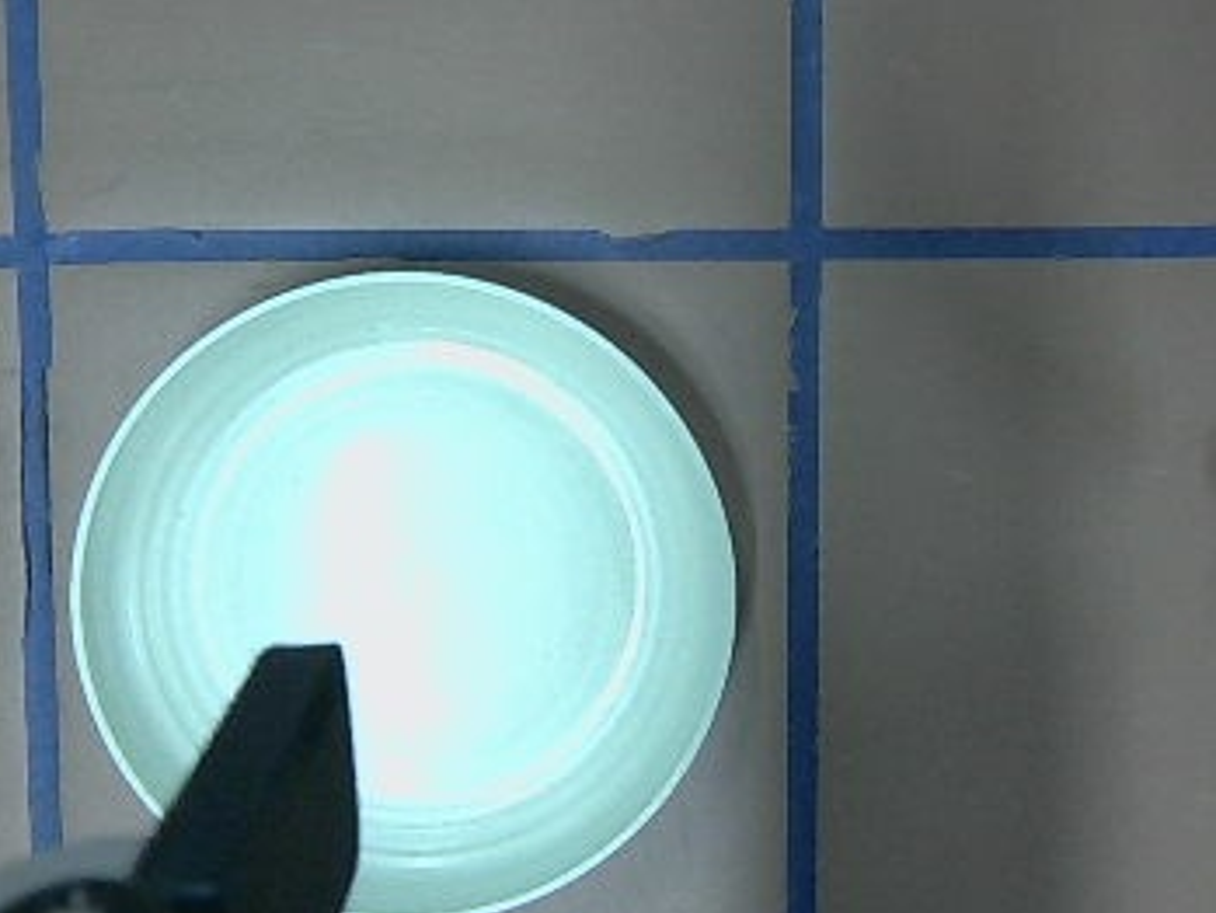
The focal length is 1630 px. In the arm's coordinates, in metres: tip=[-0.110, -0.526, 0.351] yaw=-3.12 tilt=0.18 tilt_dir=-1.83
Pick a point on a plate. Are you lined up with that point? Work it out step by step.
Plate: at (409, 468)
Where the gripper would land: (731, 378)
Offset right in the image ≈ -0.100 m
Offset up in the image ≈ -0.026 m
Image right, in the arm's axes = (cos(yaw), sin(yaw)) = (cos(-3.12), sin(-3.12)) = (-1.000, -0.022)
Image up, in the arm's axes = (-sin(yaw), cos(yaw)) = (0.022, -1.000)
Move = offset right × image right + offset up × image up = -0.100 × (-1.000, -0.022) + (-0.026) × (0.022, -1.000) = (0.099, 0.028) m
New position = tip + move = (-0.110, -0.526) + (0.099, 0.028) = (-0.011, -0.498) m
Length of the move = √(0.099² + 0.028²) = 0.103 m
Lined up (within 0.02 m)? 0.103 ≥ 0.02, so no
